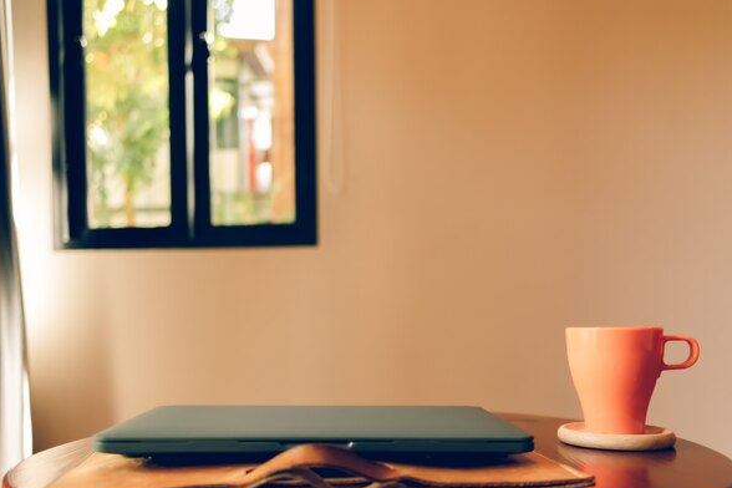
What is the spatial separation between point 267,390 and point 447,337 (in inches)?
21.6

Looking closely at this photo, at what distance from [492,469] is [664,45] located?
2073 millimetres

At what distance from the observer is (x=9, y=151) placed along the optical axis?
7.61ft

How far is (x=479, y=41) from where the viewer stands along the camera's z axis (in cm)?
249

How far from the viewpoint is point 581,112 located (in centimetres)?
249

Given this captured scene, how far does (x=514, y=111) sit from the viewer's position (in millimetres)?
2494

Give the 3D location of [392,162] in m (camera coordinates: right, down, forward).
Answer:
(0.08, -0.24, 2.49)

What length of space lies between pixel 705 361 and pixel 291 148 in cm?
138

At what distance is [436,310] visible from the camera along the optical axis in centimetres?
247

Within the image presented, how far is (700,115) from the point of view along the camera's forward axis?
2.49 meters

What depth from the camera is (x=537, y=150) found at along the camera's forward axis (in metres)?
2.49

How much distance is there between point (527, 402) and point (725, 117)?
3.35 ft

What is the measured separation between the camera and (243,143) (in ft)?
8.68

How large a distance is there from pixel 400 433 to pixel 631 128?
77.5 inches

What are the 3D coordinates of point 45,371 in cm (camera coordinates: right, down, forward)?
(-95, 38, 249)

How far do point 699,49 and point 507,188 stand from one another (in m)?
0.70

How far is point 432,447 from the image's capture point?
0.73m

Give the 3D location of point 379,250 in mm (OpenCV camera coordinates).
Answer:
(38, 20, 2483)
